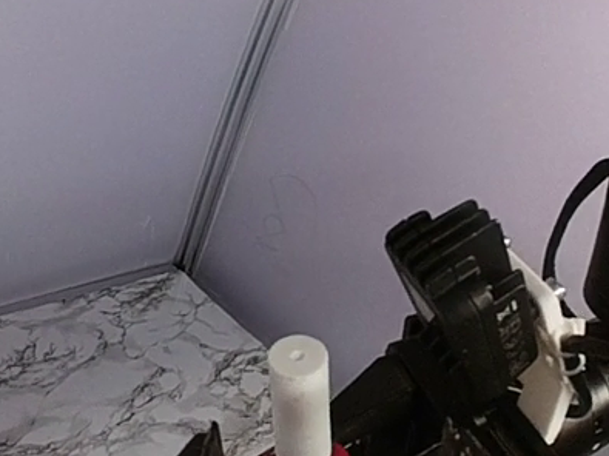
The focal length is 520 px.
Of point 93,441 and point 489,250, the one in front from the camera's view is point 489,250.
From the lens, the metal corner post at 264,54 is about 77.7 centimetres away.
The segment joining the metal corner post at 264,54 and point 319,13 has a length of 11.2 centimetres.
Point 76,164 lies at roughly 65.3 centimetres from the camera.
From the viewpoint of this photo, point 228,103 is 81.3 centimetres away.
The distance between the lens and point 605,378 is 18.0 centimetres.
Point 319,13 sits 72.1 centimetres from the camera.
